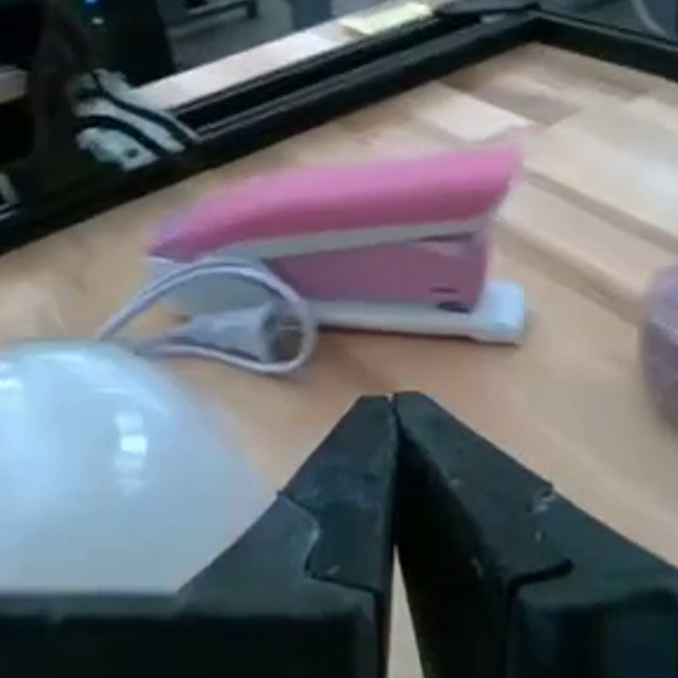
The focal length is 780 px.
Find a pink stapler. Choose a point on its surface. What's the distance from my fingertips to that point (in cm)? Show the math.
Where the fingertips would meet: at (398, 439), depth ≈ 10.9 cm
Pink stapler: at (368, 233), depth ≈ 28.2 cm
Ahead = object depth − fingertip depth = 28.2 − 10.9 = 17.3 cm
Right of the fingertips ≈ 0.6 cm
Down from the fingertips ≈ -4.5 cm
Distance = √(ahead² + right² + down²) = √(17.3² + 0.6² + (-4.5)²) = 17.9 cm
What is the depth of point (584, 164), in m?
0.404
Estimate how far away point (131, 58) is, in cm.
253.0
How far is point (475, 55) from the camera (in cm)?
53.4
